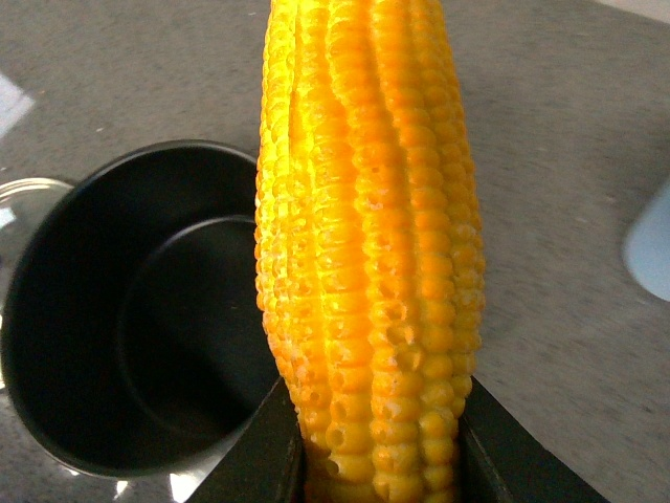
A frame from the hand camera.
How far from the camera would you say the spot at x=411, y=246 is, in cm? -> Approximately 7.0 cm.
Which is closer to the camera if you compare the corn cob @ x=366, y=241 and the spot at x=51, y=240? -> The corn cob @ x=366, y=241.
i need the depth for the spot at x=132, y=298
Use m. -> Approximately 0.285 m.
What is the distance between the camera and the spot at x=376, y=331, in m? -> Approximately 0.068 m.
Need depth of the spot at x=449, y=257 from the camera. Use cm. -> Approximately 7.3 cm.
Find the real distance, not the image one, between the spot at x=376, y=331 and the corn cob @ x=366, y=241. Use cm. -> Approximately 1.5 cm.
